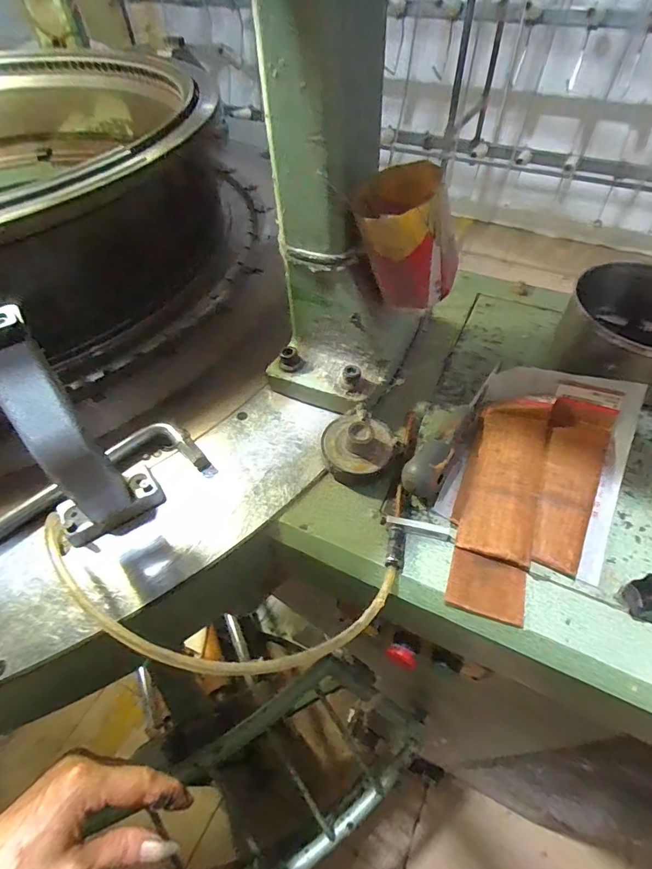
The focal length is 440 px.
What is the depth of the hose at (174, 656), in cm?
28.1
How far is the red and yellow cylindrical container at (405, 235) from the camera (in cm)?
37.1
